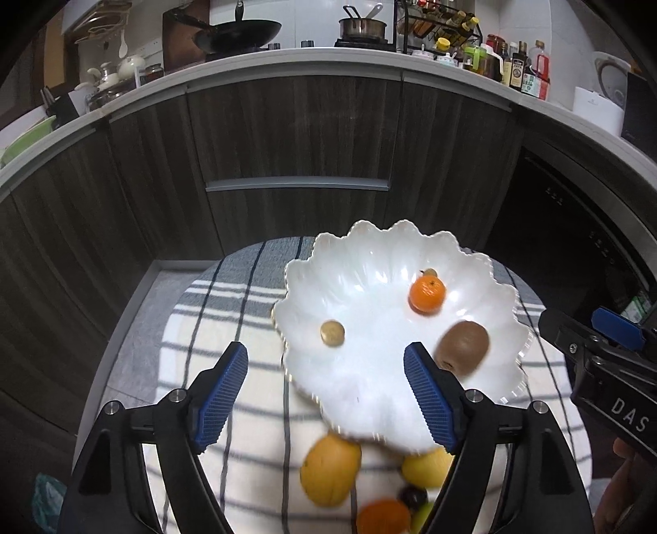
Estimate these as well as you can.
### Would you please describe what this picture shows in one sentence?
A wide-angle view of a kitchen with dark wood-grain cabinets shows black gripper jaws with blue pads in front of a cloth-covered table holding fruit and a scalloped white bowl.

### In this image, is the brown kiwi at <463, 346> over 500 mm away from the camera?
No.

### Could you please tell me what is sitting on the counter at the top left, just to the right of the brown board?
A black frying pan

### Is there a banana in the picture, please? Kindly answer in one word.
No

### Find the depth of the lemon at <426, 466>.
151 mm.

